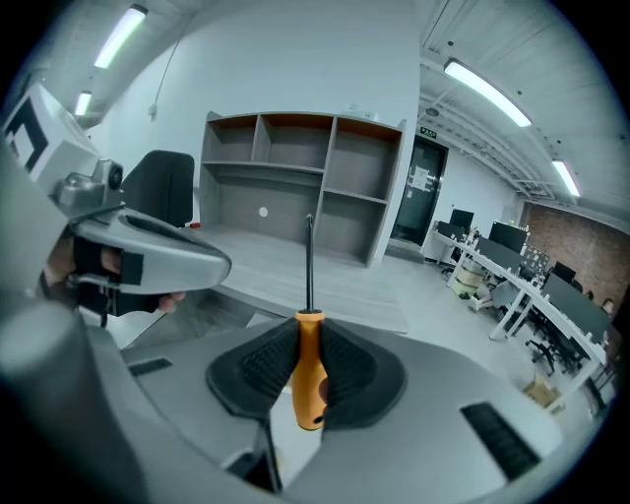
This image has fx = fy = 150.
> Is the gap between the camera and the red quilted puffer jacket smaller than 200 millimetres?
I can't find the red quilted puffer jacket in this picture.
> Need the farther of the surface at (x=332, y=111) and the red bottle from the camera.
I don't see any red bottle in this image.
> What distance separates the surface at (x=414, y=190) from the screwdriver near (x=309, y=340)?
roughly 3681 millimetres
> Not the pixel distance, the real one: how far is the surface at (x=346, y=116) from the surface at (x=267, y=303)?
roughly 657 millimetres
